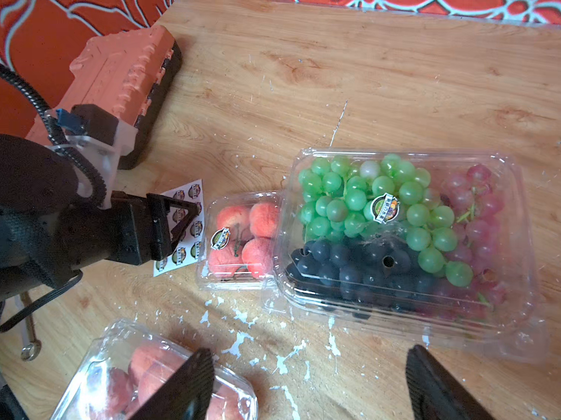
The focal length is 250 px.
Is the separation between the small metal wrench and the tool tip below 80 cm? Yes or no?
Yes.
